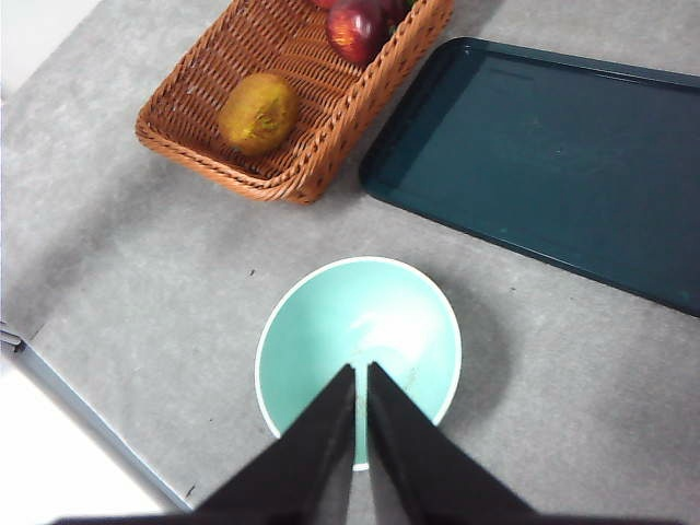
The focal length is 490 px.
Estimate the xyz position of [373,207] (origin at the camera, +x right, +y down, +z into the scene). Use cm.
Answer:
(1.2, -4.1, 38.0)

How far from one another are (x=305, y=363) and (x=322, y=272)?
0.06 meters

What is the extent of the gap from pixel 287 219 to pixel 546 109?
214 mm

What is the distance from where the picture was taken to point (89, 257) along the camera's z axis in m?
0.45

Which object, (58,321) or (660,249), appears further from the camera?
(58,321)

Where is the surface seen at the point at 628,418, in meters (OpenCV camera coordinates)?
(0.144, 0.084, 0.266)

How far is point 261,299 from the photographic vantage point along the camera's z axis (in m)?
0.37

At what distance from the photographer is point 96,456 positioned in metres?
0.36

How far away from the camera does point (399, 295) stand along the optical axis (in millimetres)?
319

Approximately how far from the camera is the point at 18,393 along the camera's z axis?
16.20 inches

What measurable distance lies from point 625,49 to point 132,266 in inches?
16.97

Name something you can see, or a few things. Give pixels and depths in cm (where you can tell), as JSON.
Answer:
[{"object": "dark rectangular tray", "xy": [546, 153], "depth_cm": 34.8}, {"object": "bowl", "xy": [359, 350], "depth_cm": 32.9}, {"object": "golden fruit", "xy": [259, 112], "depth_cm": 38.9}, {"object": "wicker basket", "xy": [296, 153]}]

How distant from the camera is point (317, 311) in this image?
1.046ft

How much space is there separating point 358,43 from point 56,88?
0.43 m

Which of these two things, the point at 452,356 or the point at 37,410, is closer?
the point at 452,356

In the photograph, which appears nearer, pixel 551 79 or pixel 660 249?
pixel 660 249

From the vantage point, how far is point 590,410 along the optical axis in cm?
27.3

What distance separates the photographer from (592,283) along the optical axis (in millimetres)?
303
